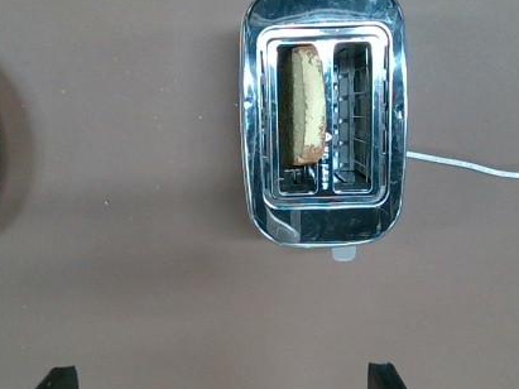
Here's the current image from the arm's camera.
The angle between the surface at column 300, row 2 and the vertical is 77 deg.
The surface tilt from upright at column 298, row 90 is 14 deg.
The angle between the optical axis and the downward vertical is 10 deg.
